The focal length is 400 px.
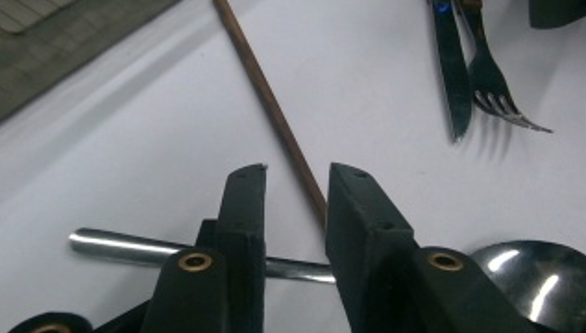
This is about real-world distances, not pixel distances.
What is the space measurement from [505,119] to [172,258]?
0.174 metres

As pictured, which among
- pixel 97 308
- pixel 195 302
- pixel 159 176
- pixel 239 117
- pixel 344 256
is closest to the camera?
pixel 195 302

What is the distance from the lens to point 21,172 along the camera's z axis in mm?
145

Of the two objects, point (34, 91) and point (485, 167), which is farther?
point (485, 167)

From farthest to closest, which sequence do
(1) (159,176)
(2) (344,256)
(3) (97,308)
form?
(1) (159,176)
(3) (97,308)
(2) (344,256)

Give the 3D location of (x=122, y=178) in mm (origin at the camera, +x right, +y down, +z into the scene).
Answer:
(-67, 5, 152)

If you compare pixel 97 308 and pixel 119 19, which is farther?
pixel 119 19

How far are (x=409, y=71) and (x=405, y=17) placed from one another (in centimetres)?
4.4

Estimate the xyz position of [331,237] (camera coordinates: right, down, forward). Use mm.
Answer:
(9, 17, 99)

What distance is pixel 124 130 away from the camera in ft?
0.538

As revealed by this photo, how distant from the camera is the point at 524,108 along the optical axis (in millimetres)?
213

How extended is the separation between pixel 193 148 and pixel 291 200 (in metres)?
0.046

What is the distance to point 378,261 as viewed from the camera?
0.255ft

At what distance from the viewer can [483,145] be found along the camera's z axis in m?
0.194

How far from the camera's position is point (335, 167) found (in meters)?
0.103

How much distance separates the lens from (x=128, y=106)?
0.561 ft

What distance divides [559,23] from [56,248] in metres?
0.226

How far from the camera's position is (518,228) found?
0.172 metres

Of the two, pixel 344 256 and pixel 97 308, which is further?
pixel 97 308

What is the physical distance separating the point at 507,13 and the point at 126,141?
235 millimetres

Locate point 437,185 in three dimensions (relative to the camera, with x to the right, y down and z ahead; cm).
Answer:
(6.1, 0.8, 17.7)

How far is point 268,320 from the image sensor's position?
13.4 cm
